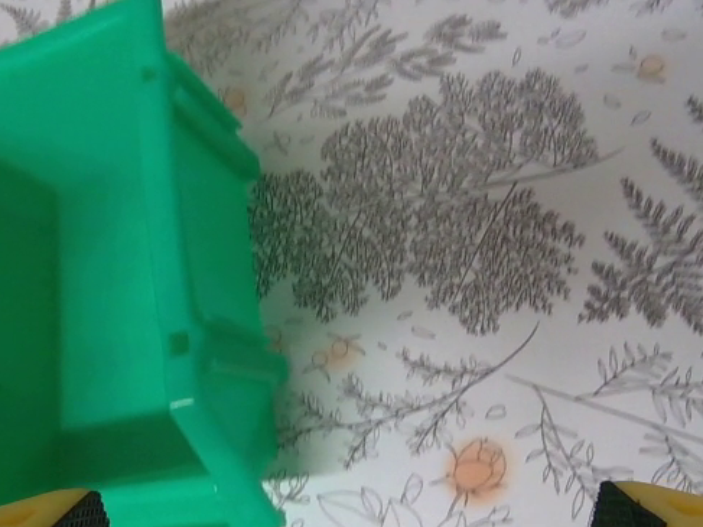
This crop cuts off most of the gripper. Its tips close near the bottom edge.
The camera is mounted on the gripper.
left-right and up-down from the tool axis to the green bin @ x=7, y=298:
Left 14.3 cm and down 2.9 cm.
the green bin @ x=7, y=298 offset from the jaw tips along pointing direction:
14.7 cm.
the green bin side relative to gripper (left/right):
Left.
